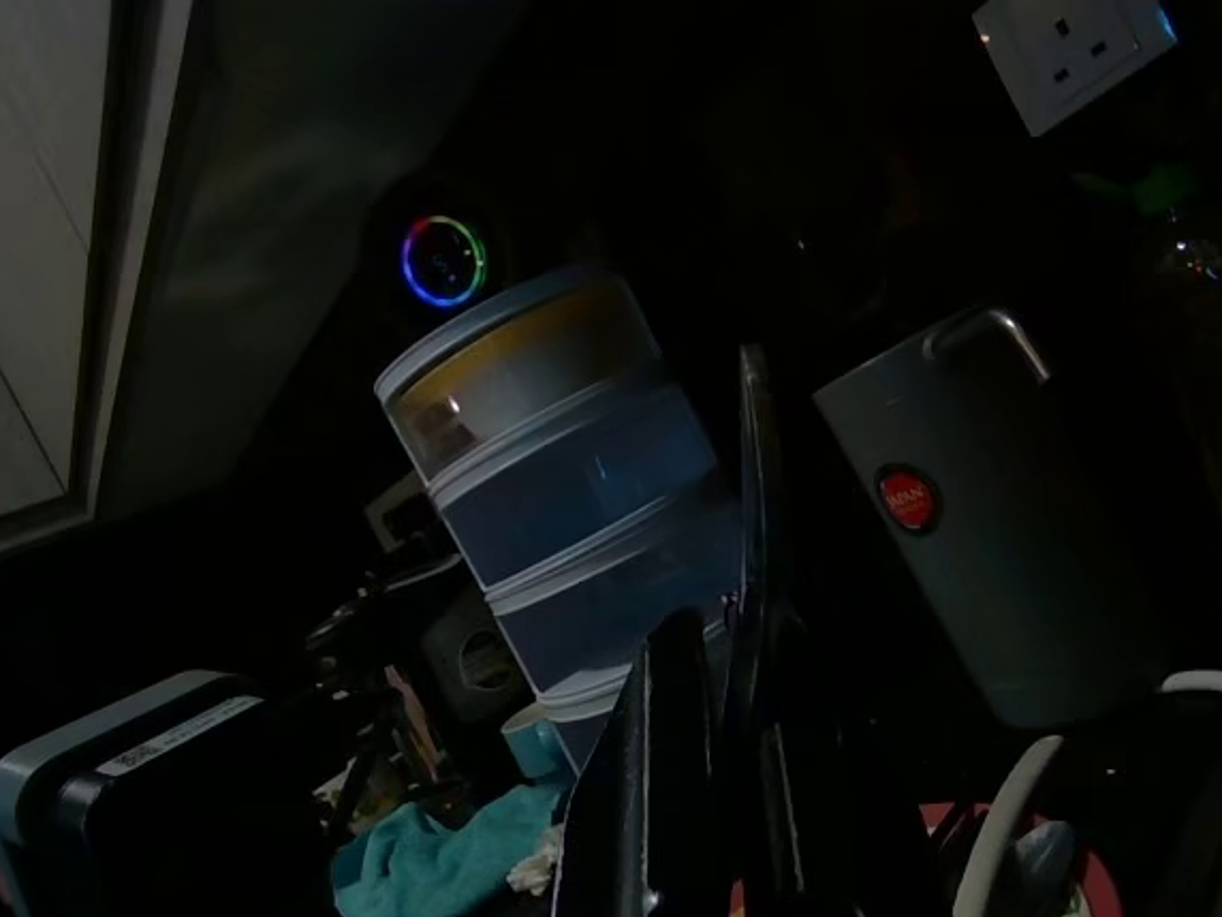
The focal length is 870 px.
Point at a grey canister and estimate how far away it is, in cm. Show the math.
Location: (943, 426)
Edges: (906, 339), (1112, 707)
Apparent span = sqrt((1112 - 906)**2 + (707 - 339)**2) = 422 px
Physical span ~ 23.1 cm
Distance from the camera = focal length * physical span / apparent span = 870 * 23.1 / 422 = 47.6 cm
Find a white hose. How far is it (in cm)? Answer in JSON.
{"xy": [1011, 802], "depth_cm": 39.8}
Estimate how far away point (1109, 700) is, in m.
0.471
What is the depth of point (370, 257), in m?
0.700
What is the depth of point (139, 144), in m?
0.619
